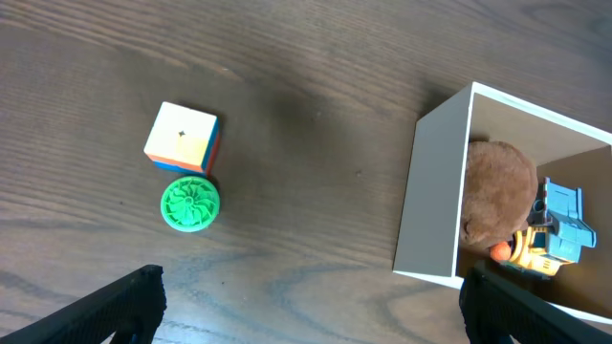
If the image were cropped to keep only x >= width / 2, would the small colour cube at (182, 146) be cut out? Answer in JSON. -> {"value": "yes"}
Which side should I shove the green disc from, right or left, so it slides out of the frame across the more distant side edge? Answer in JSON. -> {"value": "left"}
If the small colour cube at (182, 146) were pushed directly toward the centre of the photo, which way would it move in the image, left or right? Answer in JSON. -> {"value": "right"}
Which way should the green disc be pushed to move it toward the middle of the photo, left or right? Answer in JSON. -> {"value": "right"}
